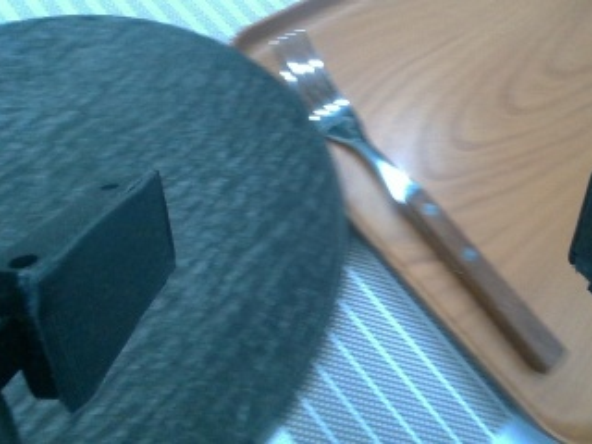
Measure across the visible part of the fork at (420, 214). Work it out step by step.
Physical size ≈ 21.9 cm
Endpoints: (277, 40), (549, 369)
Size in the image = √((549 - 277)² + (369 - 40)²) = 427 px
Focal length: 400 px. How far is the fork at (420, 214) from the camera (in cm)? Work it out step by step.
Depth = focal length · physical size / size in the image = 400 · 21.9 / 427 = 20.5 cm
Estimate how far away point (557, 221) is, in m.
0.210
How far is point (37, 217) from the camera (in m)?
0.159
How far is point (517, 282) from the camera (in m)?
0.194
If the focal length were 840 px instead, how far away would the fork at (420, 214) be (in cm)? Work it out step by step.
Depth = focal length · physical size / size in the image = 840 · 21.9 / 427 = 43.1 cm
